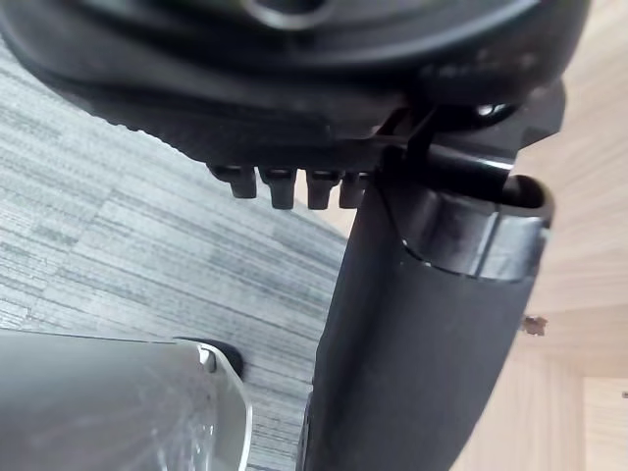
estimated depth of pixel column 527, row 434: 52.1 cm
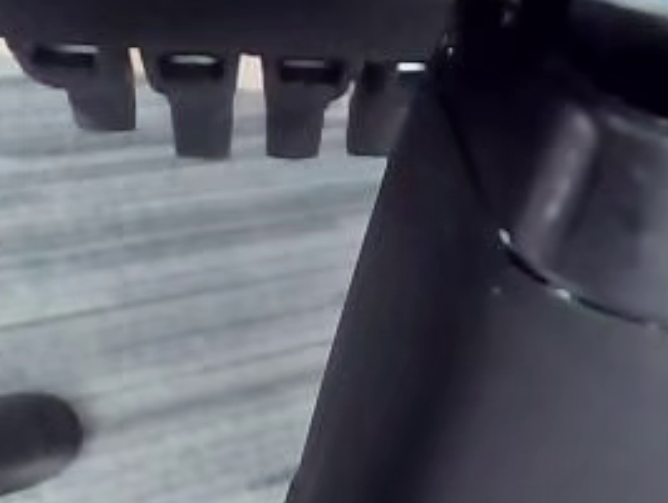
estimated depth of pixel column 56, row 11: 7.6 cm
